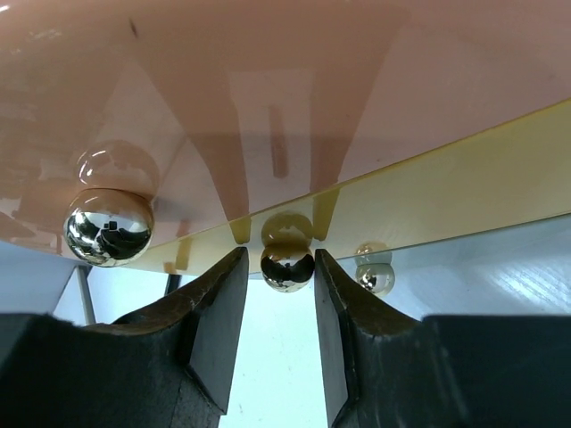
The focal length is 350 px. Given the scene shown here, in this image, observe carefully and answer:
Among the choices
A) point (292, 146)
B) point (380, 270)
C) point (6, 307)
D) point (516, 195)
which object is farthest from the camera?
point (6, 307)

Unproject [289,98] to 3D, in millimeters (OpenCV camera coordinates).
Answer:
(-1, -22, 69)

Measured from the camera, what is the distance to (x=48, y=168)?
9.0 cm

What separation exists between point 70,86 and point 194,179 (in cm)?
3.8

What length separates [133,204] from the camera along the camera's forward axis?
0.098 meters

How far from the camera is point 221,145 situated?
82 mm

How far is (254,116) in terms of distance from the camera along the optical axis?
7.3 cm

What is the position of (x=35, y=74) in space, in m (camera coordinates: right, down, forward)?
(-0.046, -0.025, 0.062)

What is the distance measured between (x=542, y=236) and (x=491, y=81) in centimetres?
17.6

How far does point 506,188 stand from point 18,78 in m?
0.129

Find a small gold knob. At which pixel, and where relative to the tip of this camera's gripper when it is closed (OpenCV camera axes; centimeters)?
(287,265), offset (0.4, 0.3, -0.6)

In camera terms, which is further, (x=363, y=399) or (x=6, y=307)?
(x=6, y=307)

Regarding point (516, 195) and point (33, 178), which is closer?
point (33, 178)

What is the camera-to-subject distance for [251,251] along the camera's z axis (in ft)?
0.530

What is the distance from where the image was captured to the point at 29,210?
113 millimetres

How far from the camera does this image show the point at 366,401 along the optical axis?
6.1 centimetres

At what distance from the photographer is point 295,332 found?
1.005 ft

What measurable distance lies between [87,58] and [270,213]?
0.072 metres
